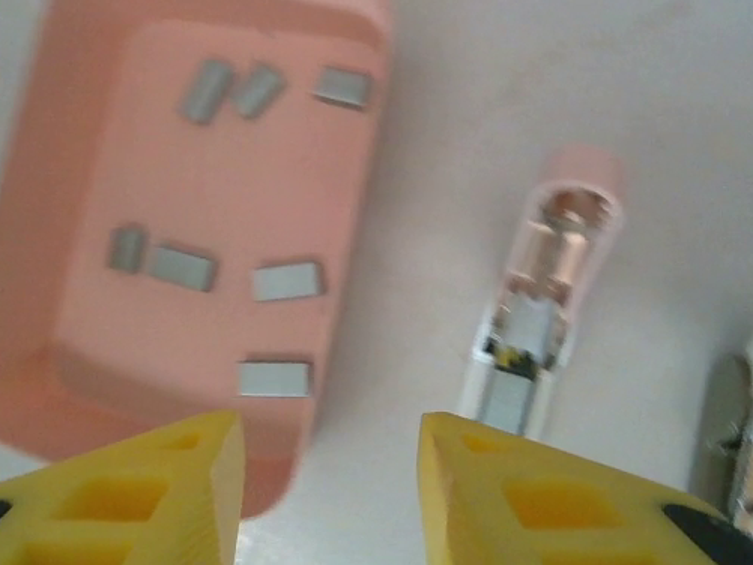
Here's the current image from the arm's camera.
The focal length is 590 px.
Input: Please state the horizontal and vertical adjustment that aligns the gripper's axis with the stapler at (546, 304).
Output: 0.067 m to the right, 0.032 m down
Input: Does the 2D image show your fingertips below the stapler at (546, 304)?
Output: Yes
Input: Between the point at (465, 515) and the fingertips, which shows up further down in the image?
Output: The point at (465, 515)
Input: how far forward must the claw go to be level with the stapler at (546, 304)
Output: Around 0.086 m
